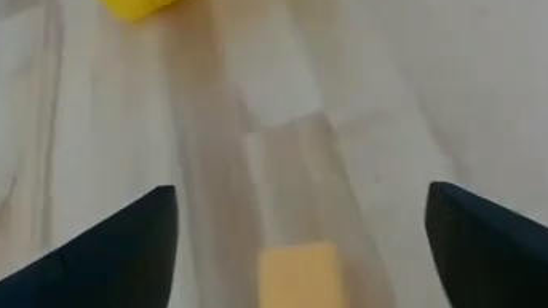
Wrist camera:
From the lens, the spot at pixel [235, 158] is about 26.3 cm away.
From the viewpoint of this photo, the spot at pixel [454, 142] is 23.8 cm away.
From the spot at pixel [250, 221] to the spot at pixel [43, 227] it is 11.4 cm.
